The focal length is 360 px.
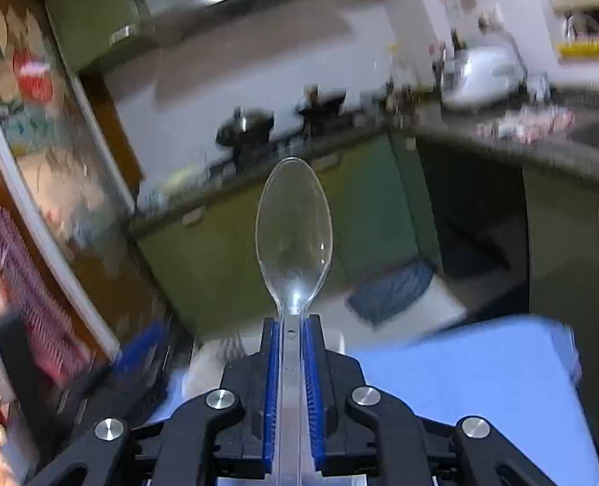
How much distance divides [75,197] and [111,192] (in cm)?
33.3

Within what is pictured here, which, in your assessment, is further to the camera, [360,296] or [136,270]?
[360,296]

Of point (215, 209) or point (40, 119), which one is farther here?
point (215, 209)

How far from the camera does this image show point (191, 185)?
1.739m

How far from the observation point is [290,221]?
13.7cm

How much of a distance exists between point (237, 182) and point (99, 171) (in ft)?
2.266

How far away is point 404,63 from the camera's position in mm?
1854

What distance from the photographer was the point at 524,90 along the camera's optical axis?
3.535 ft

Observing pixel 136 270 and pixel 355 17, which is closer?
pixel 136 270

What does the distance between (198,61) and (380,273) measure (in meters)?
1.555

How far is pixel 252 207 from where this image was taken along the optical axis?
1.578 m

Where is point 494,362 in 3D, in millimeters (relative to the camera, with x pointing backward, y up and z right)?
(-362, -141, 233)

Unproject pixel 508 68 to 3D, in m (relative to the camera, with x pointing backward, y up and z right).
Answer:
(-1.058, 0.657, 0.797)

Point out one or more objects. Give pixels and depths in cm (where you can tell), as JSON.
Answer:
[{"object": "clear spoon", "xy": [293, 239]}, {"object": "blue table", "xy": [473, 383], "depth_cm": 35.0}]

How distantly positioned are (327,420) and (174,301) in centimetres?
178.6

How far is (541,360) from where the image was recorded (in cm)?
32.9

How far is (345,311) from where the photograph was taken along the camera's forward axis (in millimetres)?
1762

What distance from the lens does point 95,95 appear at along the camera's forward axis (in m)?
1.599
